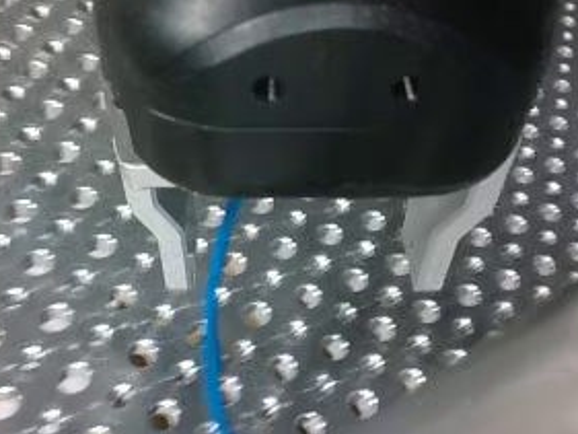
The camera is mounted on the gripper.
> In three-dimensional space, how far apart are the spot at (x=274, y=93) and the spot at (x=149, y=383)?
~12.9 centimeters
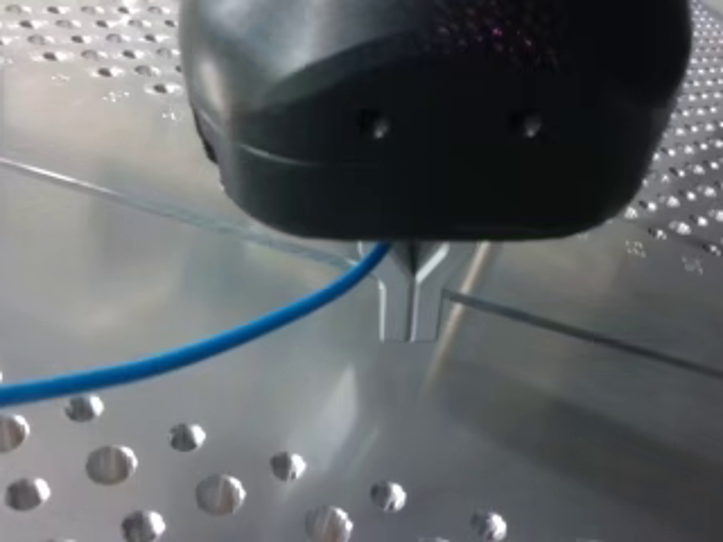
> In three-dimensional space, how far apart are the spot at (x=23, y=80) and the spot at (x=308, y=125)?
~18.4 centimeters
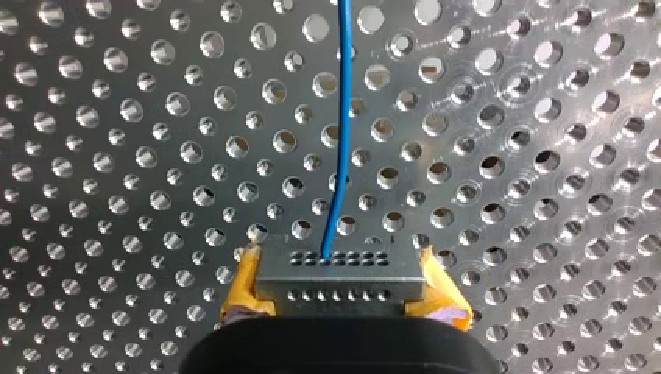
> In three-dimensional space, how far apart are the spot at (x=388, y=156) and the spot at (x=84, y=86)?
~12.6 centimeters
